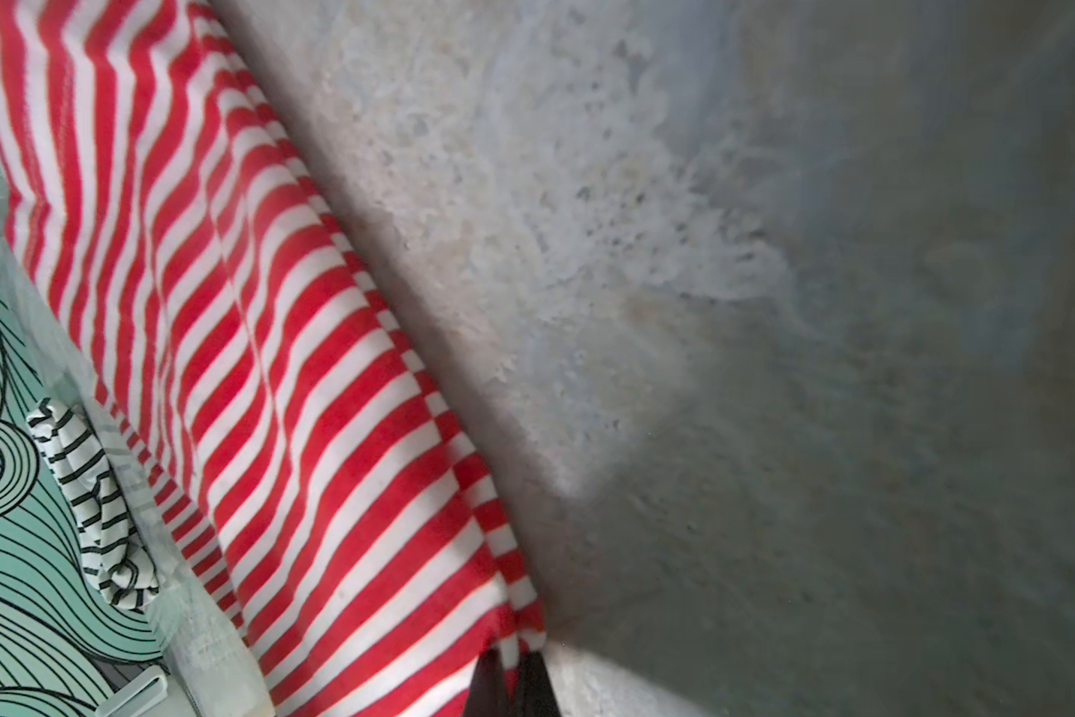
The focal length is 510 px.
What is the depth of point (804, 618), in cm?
6.7
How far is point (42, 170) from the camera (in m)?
0.16
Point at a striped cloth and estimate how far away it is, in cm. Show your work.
Position in the image: (120, 570)
Endpoints: (43, 398), (137, 610)
Size in pixels = sqrt((137 - 43)^2 + (610 - 398)^2) = 232 px
Real size: about 17.9 cm
Depth = focal length * real size / size in pixels = 510 * 17.9 / 232 = 39.3 cm
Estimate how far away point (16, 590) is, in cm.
56.0
